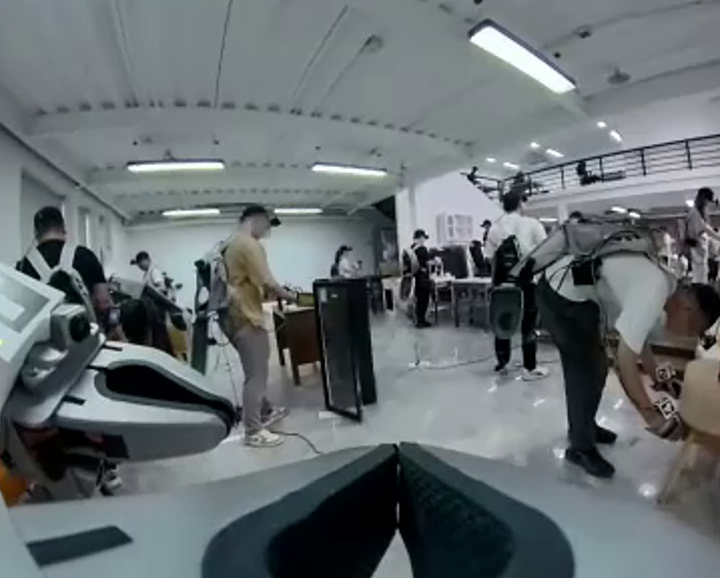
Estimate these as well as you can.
Which has the larger depth value, the spot at pixel (207, 99) or the spot at pixel (261, 133)? -> the spot at pixel (261, 133)
Give me the depth of the spot at pixel (293, 105). Round it. -> 3.0m
Is the spot at pixel (131, 227) at a shallower depth than the spot at pixel (506, 253)? (yes/no) -> no
Seen from the camera, which is farther off, the spot at pixel (580, 482) or the spot at pixel (514, 255)? -> the spot at pixel (514, 255)
Between the spot at pixel (514, 255) and the spot at pixel (261, 133), how far is it? Round it. -> 3.3m
